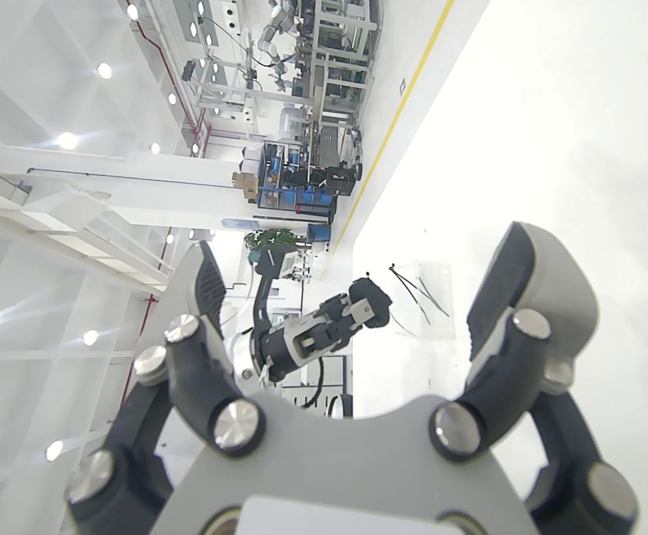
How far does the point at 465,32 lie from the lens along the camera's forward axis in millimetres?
1379

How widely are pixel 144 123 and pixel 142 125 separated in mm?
87

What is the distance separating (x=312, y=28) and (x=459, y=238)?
4.19m

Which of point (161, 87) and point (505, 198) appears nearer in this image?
point (505, 198)

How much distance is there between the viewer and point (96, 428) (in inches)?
244.43

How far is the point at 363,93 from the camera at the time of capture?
12.666ft

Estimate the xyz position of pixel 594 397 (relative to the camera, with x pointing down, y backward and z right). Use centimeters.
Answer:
(7.8, -17.8, 16.6)

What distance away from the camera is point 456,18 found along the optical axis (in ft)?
4.80

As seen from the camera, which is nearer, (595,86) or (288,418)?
(288,418)

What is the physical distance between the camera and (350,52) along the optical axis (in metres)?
3.49

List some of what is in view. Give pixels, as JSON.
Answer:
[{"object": "loose zip ties", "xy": [431, 297]}]

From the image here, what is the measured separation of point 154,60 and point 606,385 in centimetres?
742.0

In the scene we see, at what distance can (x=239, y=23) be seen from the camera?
15.623 ft

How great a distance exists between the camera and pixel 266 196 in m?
5.28

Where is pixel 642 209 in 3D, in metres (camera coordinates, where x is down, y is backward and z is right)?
(-0.032, -0.143, 0.179)

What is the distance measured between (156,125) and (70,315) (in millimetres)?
3750

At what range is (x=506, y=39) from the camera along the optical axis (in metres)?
0.25

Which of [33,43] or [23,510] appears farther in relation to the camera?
[23,510]
